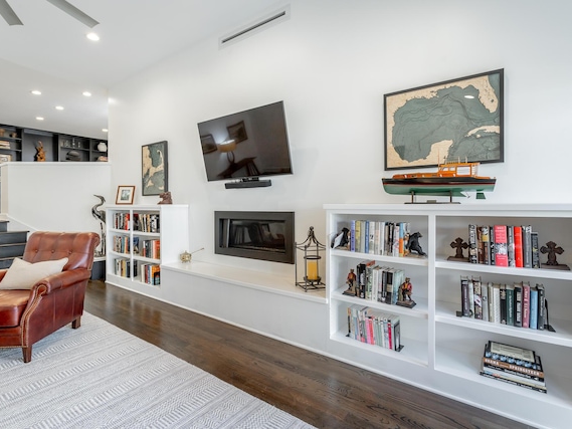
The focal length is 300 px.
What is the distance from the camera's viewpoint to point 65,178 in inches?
200

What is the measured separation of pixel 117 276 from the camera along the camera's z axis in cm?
433

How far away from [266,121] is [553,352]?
2719 millimetres

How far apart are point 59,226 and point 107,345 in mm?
3628

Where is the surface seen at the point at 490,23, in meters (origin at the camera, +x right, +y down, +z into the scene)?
(1.38, -1.29, 2.09)

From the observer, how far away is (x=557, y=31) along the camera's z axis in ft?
6.28

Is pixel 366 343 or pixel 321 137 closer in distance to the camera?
pixel 366 343

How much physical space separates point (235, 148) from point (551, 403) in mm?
3014

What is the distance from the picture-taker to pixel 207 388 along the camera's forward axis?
1.93 meters

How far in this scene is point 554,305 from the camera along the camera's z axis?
1924 millimetres

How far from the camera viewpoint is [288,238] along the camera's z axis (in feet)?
9.91

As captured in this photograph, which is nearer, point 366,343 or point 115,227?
point 366,343

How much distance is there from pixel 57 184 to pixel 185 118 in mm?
2972

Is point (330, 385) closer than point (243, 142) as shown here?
Yes

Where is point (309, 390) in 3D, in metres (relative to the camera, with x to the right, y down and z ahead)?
(0.14, 1.12, 1.93)

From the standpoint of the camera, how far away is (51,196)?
5011 mm

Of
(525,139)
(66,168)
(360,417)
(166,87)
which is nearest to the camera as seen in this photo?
(360,417)

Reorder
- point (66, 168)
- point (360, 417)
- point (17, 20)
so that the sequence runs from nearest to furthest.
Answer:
point (360, 417) < point (17, 20) < point (66, 168)

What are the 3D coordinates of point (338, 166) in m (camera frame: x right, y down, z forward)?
(0.46, -0.43, 2.70)

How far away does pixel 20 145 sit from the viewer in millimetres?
7720

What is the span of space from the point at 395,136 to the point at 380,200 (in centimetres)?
52

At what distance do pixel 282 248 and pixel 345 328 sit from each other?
0.98 m

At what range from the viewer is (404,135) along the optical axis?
238 centimetres
